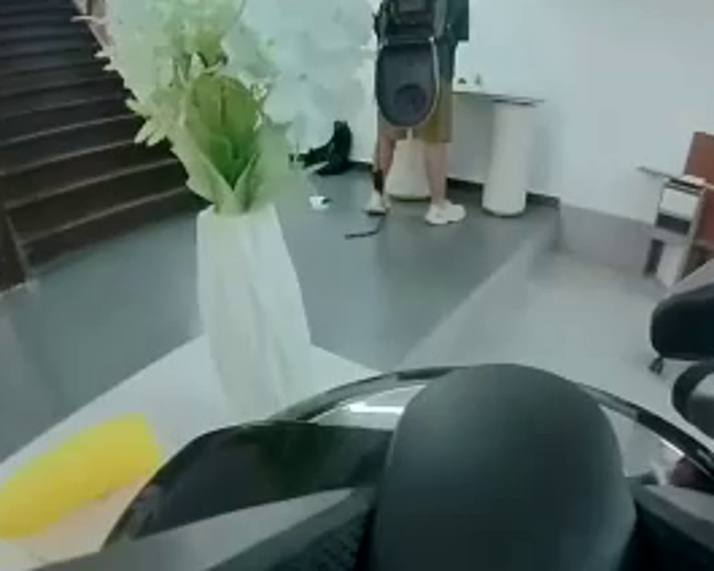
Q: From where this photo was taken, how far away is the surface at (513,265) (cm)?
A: approx. 190.1 cm
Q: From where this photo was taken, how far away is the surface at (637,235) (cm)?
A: approx. 218.1 cm
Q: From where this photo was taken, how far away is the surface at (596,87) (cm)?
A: approx. 211.0 cm
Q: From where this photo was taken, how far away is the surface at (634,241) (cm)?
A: approx. 218.4 cm
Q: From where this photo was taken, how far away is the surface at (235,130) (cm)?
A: approx. 20.0 cm
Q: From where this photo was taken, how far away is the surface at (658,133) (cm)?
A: approx. 195.4 cm
